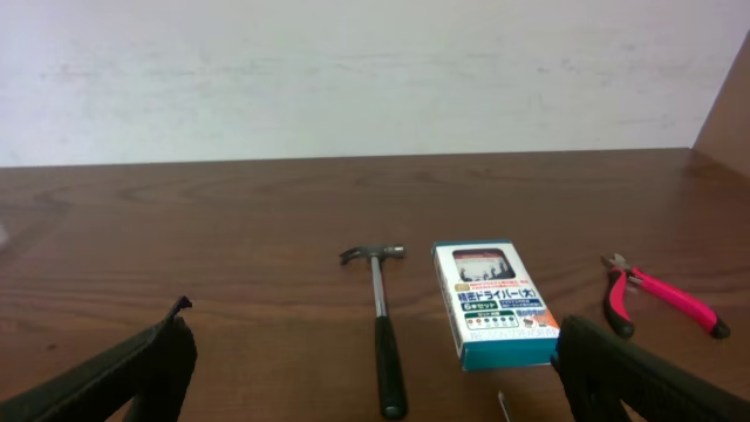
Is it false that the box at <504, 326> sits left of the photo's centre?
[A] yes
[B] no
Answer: A
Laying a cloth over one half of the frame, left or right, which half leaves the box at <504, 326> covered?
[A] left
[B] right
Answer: B
